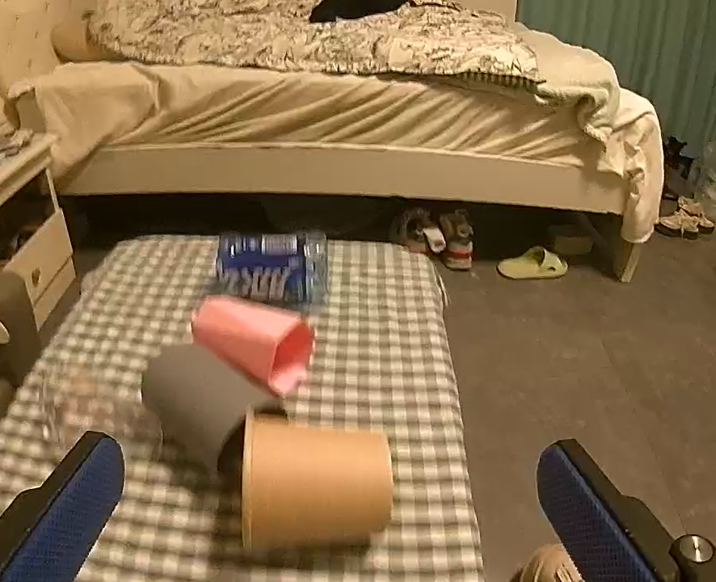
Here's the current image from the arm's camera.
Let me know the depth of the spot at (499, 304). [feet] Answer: 4.7
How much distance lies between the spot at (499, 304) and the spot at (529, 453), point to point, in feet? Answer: 1.8
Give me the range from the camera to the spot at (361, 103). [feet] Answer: 4.1
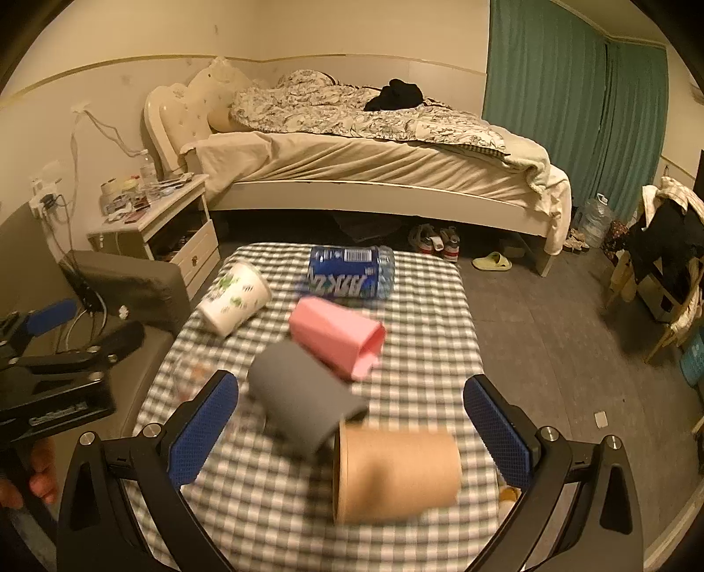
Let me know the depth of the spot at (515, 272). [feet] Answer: 4.4
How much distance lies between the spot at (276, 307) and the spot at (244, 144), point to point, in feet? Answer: 3.5
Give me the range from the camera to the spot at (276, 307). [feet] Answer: 1.2
